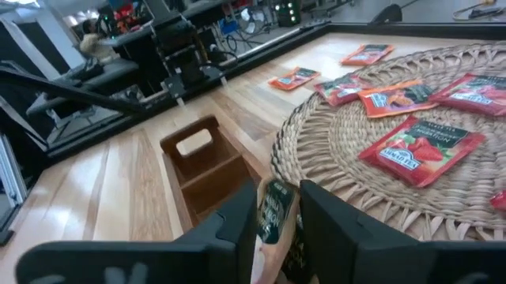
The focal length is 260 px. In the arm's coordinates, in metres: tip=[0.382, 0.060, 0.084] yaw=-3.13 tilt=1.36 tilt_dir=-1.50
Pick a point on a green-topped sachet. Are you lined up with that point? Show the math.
Green-topped sachet: at (273, 209)
Spot straight below the gripper: (293, 230)
Error right in the image ≈ -0.008 m
Error up in the image ≈ 0.014 m
Image right, in the arm's axes = (cos(yaw), sin(yaw)) = (cos(-3.13), sin(-3.13)) = (-1.000, -0.012)
Image up, in the arm's axes = (-sin(yaw), cos(yaw)) = (0.012, -1.000)
Move = error right × image right + error up × image up = -0.008 × (-1.000, -0.012) + 0.014 × (0.012, -1.000) = (0.008, -0.014) m
Goal = tip + move = (0.382, 0.060) + (0.008, -0.014) = (0.390, 0.046) m
Length of the move = √(0.008² + (-0.014)²) = 0.016 m
Lined up (within 0.02 m)? 0.016 < 0.02, so yes
